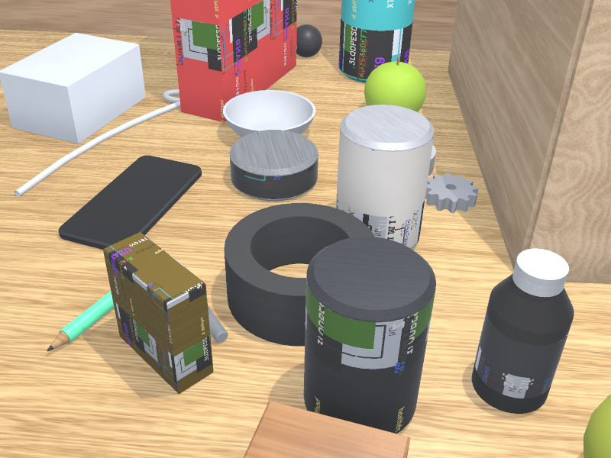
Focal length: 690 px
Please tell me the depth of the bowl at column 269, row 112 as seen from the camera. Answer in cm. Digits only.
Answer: 77.7
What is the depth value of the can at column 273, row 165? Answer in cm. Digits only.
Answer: 63.5
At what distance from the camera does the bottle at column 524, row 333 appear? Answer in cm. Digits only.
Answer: 41.1
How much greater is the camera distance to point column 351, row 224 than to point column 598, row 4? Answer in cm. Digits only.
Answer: 10.8
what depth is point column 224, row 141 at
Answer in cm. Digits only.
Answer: 74.2
